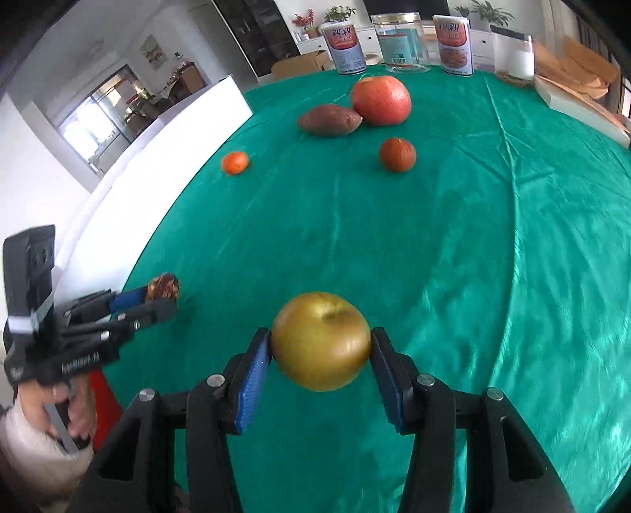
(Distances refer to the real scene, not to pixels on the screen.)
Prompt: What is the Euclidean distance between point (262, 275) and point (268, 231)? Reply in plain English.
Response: Point (262, 275) and point (268, 231) sit about 4.2 centimeters from each other.

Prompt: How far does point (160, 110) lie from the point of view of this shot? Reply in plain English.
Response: The depth at point (160, 110) is 274.0 centimeters.

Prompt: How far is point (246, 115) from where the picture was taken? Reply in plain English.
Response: From the viewpoint of this photo, point (246, 115) is 36.0 centimeters away.

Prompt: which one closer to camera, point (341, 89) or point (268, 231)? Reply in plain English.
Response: For point (341, 89) versus point (268, 231), closer to the camera is point (268, 231).

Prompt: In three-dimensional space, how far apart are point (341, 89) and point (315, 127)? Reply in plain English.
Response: The 3D distance between point (341, 89) and point (315, 127) comes to 17.7 centimeters.

